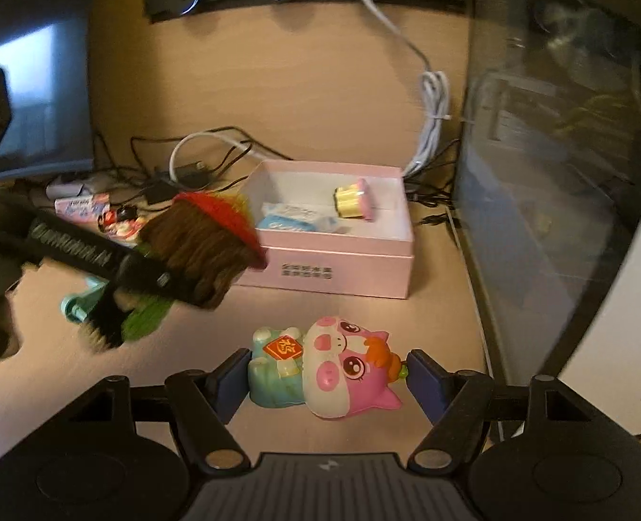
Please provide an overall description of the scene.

A black gripper is positioned above a light wooden surface, facing a pink pig figurine lying on its side. Behind the figurine stands an open pink box containing a few small items, with cables along the back. A dark screen is at the left, a transparent-sided enclosure is at the right, and a dark arm with a brown, red and green fuzzy object near its end extends in from the left.

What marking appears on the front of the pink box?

The front of the pink box bears two rows of dark printed characters.

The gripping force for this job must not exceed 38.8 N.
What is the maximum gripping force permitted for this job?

The maximum permitted gripping force is 38.8 N.

Need the camera-distance difference: the box at <337, 263> minus the doll at <200, 254>.

The additional distance from the camera to the box at <337, 263>, beyond the doll at <200, 254>, is 14.7 cm.

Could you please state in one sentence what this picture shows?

The picture shows a black gripper facing a colourful pig figurine on a wooden surface, with an open pink box, cables and other small objects behind it.

